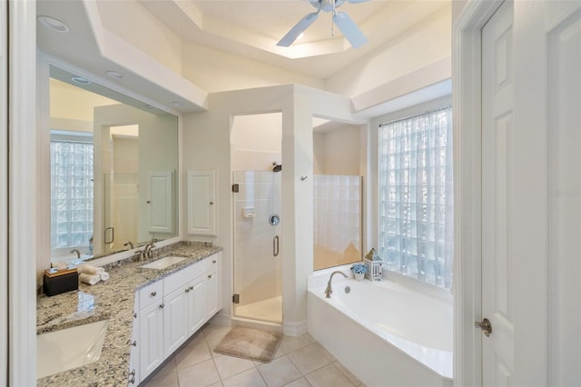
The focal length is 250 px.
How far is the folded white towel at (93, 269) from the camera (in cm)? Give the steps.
Edge pixels: (77, 266), (105, 271)
True size: about 20.0 cm
Size in pixels = sqrt((105 - 77)^2 + (271 - 266)^2) = 28 px
Distance = focal length * true size / size in pixels = 250 * 20.0 / 28 = 178.6 cm
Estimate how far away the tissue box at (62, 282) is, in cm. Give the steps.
Edge pixels: (42, 282), (78, 282)
True size: about 22.7 cm
Size in pixels = 78 - 42 = 36 px
Distance = focal length * true size / size in pixels = 250 * 22.7 / 36 = 157.6 cm
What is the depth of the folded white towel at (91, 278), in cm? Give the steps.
Edge pixels: (79, 278), (100, 280)
True size: about 14.9 cm
Size in pixels = sqrt((100 - 79)^2 + (280 - 278)^2) = 21 px
Distance = focal length * true size / size in pixels = 250 * 14.9 / 21 = 177.4 cm
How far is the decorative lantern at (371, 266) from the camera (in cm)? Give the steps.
Edge pixels: (373, 247), (373, 280)
True size: about 38.5 cm
Size in pixels = 280 - 247 = 33 px
Distance = focal length * true size / size in pixels = 250 * 38.5 / 33 = 291.7 cm
